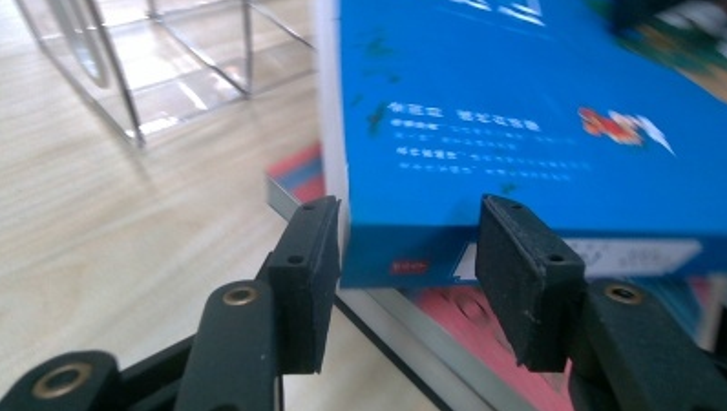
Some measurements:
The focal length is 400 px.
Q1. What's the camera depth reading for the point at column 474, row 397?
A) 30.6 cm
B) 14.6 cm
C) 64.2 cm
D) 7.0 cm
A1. B)

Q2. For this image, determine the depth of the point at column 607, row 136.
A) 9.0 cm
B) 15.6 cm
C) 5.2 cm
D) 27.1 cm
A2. B)

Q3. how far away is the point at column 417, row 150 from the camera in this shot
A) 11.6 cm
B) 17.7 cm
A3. A)

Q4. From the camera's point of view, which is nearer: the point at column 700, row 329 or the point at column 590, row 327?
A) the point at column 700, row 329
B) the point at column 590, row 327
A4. B)

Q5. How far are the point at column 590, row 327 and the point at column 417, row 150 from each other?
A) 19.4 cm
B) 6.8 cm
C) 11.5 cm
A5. B)

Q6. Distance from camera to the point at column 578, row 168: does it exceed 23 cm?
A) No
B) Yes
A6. A)

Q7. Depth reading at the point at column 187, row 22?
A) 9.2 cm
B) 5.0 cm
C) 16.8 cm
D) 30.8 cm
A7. D)

